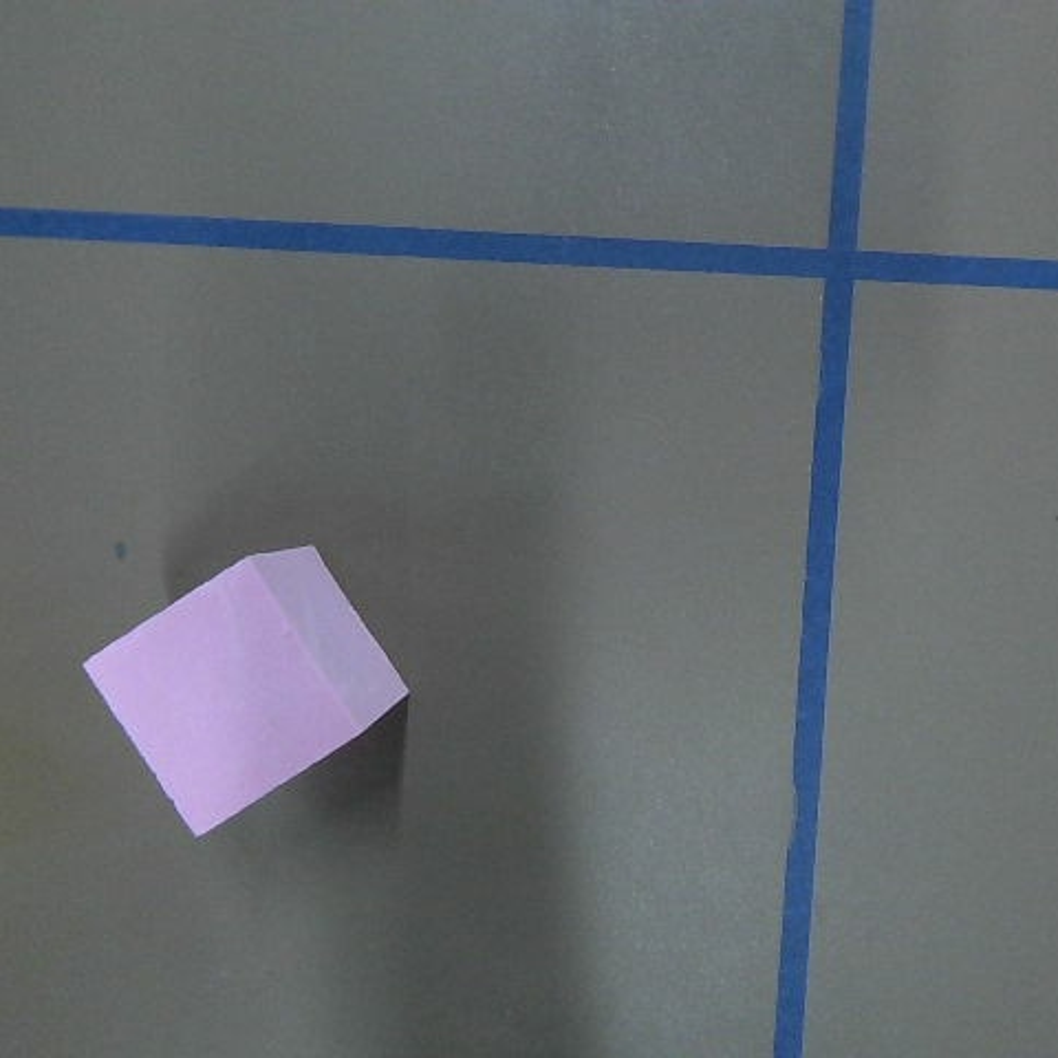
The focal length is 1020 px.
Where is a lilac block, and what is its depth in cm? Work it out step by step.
Position in the image: (258, 673)
Edge pixels: (141, 750), (353, 610)
Size in the image = sqrt((353 - 141)^2 + (750 - 610)^2) = 254 px
True size ≈ 7.9 cm
Distance from the camera = focal length * true size / size in the image = 1020 * 7.9 / 254 = 31.7 cm
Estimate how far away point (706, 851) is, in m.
0.365
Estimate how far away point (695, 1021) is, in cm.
36.8
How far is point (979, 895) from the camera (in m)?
0.364
